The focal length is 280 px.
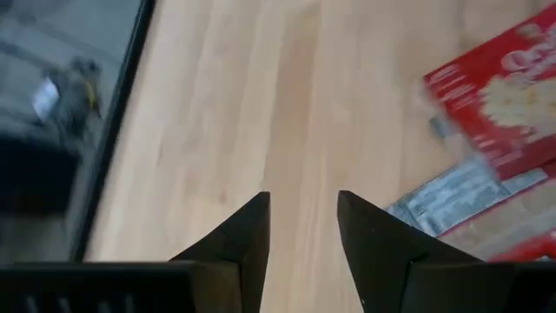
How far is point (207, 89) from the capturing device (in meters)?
0.398

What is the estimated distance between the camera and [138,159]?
16.86 inches

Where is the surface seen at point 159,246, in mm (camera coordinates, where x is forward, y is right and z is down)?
(359, -155, 112)

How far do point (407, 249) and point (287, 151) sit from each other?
0.808ft

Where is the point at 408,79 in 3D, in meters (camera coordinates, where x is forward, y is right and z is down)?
(0.266, 0.122, -0.076)

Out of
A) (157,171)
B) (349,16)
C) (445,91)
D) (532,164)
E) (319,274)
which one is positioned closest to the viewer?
(532,164)

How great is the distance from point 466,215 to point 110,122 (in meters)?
0.515

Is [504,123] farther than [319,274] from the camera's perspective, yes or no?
No

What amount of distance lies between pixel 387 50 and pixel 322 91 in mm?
76

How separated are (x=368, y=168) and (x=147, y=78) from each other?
1.334ft

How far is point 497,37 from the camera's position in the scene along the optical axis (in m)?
0.229

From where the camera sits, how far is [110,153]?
0.468 metres

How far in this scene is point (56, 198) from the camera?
206.9 centimetres

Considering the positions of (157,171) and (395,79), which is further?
(157,171)

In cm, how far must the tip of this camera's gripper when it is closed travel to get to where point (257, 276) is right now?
3.9

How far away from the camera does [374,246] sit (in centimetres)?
7.6

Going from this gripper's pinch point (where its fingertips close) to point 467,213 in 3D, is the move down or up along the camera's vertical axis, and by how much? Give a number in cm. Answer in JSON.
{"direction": "down", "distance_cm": 2.1}

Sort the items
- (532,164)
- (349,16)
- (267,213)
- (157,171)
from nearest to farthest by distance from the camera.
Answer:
(267,213)
(532,164)
(349,16)
(157,171)

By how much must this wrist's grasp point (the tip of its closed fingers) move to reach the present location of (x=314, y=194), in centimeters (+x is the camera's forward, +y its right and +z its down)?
(17.0, 2.4, 1.6)

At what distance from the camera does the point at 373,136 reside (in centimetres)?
26.7

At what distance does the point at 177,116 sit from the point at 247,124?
0.131m

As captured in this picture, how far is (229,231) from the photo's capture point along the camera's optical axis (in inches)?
2.88

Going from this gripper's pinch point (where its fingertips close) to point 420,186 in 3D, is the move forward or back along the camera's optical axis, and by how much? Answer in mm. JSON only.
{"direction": "forward", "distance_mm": 124}

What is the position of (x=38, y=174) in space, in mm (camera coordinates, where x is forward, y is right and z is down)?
(2002, -1737, 109)

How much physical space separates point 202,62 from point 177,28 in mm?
115

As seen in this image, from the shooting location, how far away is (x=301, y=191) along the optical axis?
286 mm

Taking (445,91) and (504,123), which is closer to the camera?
(504,123)
